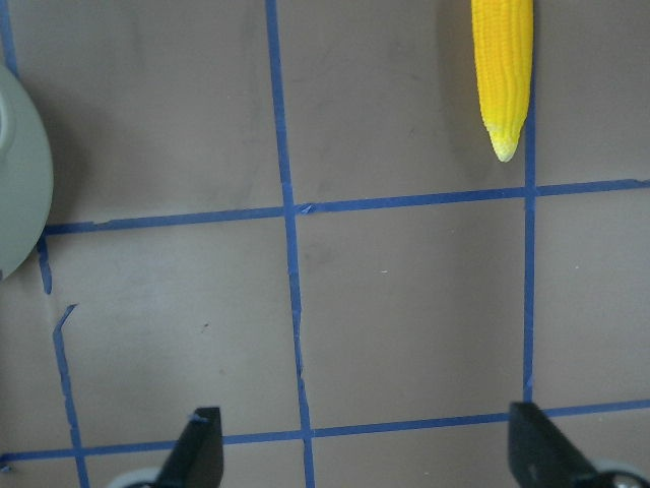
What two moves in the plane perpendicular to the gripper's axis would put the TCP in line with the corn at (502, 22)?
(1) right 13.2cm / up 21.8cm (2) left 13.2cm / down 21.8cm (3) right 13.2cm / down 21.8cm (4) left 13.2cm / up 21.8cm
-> 1
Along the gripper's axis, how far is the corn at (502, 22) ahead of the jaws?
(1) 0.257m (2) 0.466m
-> 1
